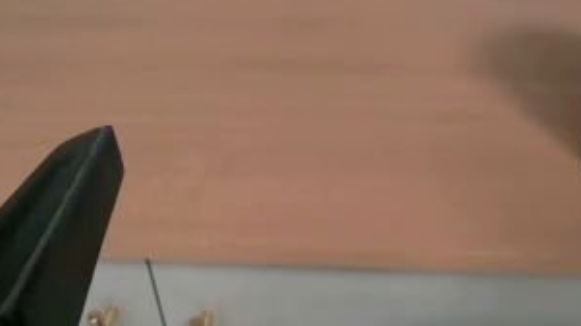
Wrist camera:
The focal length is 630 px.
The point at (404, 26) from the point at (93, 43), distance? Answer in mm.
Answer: Looks like 344 millimeters.
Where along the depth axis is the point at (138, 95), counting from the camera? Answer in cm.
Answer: Depth: 59.5 centimeters.
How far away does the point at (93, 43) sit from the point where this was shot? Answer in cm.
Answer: 68.9 centimeters or so.
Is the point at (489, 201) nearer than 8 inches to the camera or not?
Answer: No
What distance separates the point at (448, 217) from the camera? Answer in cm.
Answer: Maybe 44.5 centimeters.
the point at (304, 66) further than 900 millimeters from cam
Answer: No
